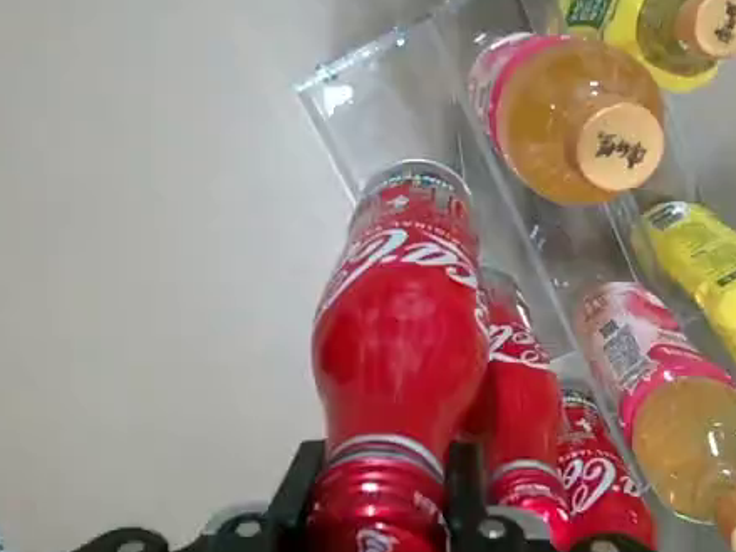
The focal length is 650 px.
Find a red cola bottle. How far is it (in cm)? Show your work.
Pixel: (398, 343)
Edges: (318, 383), (478, 387)
Apparent size = √((478 − 318)² + (387 − 383)²) = 160 px
Real size ≈ 4.3 cm
Distance = focal length × real size / apparent size = 650 × 4.3 / 160 = 17.5 cm
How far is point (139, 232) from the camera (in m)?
0.524
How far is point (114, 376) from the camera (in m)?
0.568
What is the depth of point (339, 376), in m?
0.165
